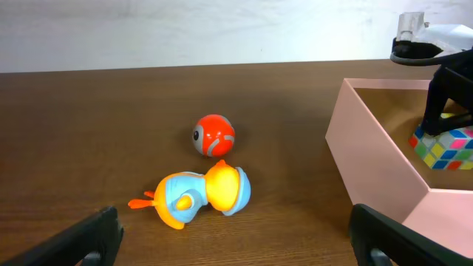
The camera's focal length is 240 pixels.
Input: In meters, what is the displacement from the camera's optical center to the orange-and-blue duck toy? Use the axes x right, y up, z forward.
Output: -0.049, -0.055, 0.237
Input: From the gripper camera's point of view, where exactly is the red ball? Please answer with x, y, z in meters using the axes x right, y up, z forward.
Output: -0.030, 0.002, 0.311
